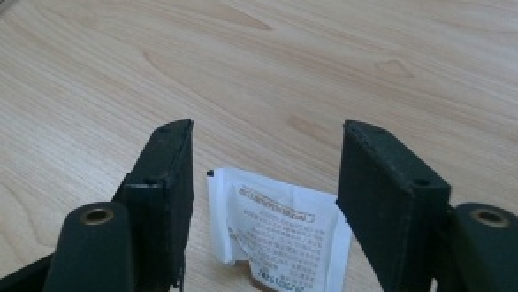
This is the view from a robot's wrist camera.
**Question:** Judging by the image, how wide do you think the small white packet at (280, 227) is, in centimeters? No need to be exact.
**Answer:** 6

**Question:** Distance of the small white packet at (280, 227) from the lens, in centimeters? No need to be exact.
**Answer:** 16

